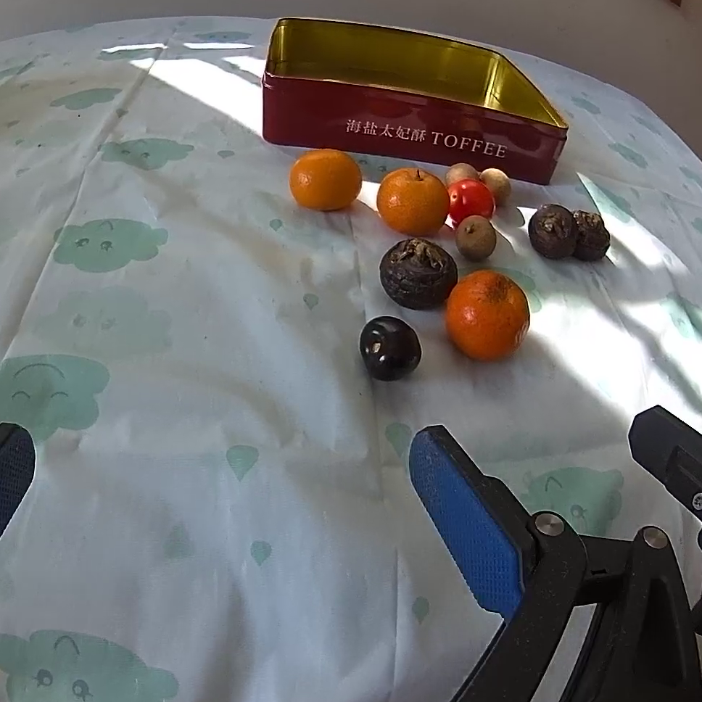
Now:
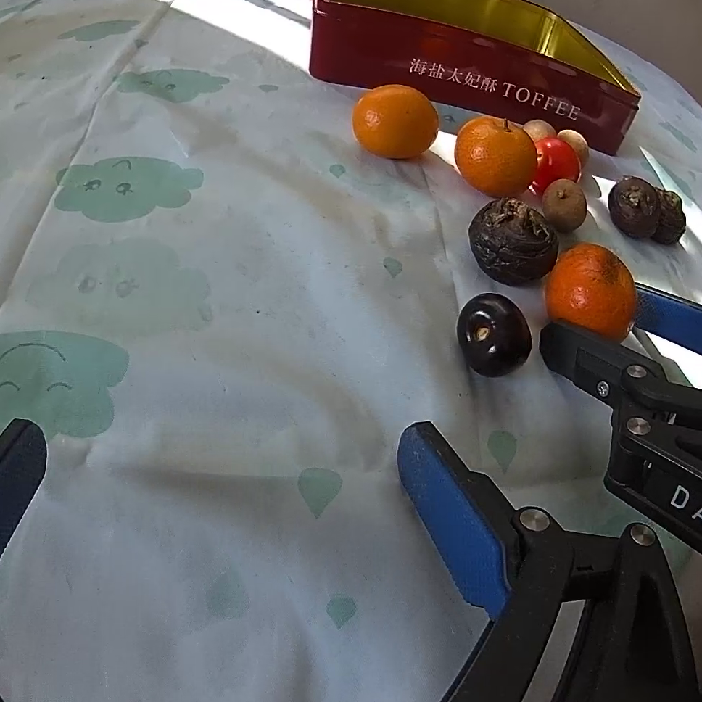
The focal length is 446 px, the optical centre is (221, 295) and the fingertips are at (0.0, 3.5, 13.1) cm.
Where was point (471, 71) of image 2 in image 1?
[402, 125]
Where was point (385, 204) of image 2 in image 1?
[313, 250]
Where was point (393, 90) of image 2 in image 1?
[321, 154]
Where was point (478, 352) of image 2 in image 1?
[373, 361]
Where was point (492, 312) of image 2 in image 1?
[383, 331]
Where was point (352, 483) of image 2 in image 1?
[267, 457]
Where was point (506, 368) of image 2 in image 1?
[398, 373]
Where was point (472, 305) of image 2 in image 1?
[369, 326]
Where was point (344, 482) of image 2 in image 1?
[260, 456]
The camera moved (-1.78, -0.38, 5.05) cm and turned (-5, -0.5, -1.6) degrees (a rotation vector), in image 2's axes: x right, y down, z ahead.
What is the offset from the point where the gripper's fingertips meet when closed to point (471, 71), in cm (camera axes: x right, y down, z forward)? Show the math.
In image 1: (402, 125)
Lens distortion: too large to triangulate
Depth ≈ 20.5 cm
Right of the camera ≈ 14.5 cm
Down from the camera ≈ -13.0 cm
From the fingertips = (right, down, depth) − fingertips = (14.5, -13.0, 20.5) − (0.0, 3.5, 13.1) = (14.5, -16.5, 7.4) cm
If I closed now, would that point be between the fingertips? no
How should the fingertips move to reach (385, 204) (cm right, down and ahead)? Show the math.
In image 1: (313, 250)
Lens distortion: too large to triangulate
Depth ≈ 17.6 cm
Right of the camera ≈ 6.9 cm
Down from the camera ≈ -3.9 cm
From the fingertips = (right, down, depth) − fingertips = (6.9, -3.9, 17.6) − (0.0, 3.5, 13.1) = (6.9, -7.4, 4.5) cm
If I closed now, would that point be between the fingertips? no
